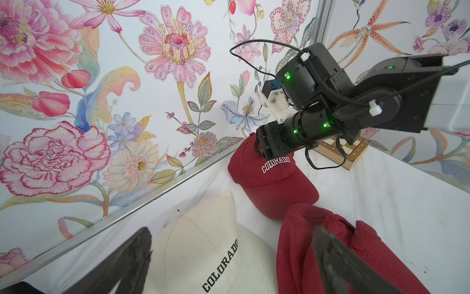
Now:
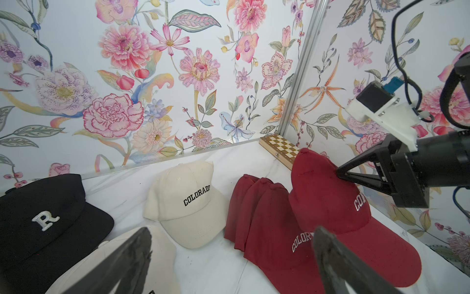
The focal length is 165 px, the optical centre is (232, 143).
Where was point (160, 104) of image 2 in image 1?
[129, 118]
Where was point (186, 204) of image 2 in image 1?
[207, 290]
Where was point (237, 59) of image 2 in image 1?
[232, 12]
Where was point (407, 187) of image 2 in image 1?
moved
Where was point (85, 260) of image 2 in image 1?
out of view
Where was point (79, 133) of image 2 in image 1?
[10, 204]
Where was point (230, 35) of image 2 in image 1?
out of view
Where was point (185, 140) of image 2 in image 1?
[182, 154]
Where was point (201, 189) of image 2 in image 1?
[226, 256]
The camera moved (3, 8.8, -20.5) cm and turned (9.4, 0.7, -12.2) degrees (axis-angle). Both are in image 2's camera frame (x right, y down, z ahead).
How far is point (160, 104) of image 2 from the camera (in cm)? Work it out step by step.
In image 1: (129, 118)
Lens distortion: small
Without the rotation = (129, 118) rotated by (-9.4, -0.7, 12.2) degrees = (133, 124)
Parallax in x = 133 - 160 = -27 px
Pixels from centre = 133 - 232 = -99 px
Depth = (focal length * move right - pixels from centre * move ahead) / parallax = (165 * 3 - (-99) * (-20.5)) / (-27) = (495 - 2029.5) / (-27) = -1534.5 / (-27) = 56.8 cm
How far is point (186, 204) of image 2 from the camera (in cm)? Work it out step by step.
In image 1: (207, 290)
Lens distortion: small, but non-square pixels can throw off triangulation
Depth ~ 41.5 cm
